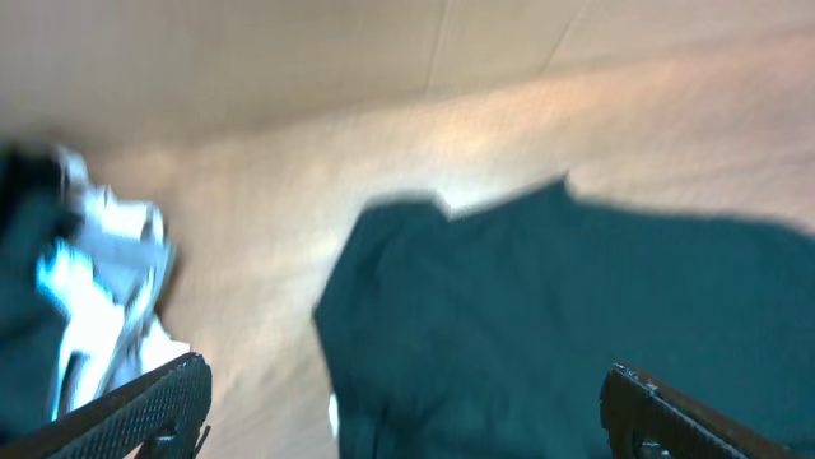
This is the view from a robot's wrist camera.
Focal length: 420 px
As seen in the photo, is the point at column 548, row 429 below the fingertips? yes
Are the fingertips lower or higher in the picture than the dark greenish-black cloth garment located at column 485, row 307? lower
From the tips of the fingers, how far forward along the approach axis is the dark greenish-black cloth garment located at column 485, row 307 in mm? about 260 mm
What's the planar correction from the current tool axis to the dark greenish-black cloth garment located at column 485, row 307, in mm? right by 75 mm; down by 174 mm
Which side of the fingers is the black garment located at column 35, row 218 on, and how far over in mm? left by 261 mm
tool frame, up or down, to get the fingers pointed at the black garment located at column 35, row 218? down
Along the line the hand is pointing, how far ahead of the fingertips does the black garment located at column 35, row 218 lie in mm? about 189 mm
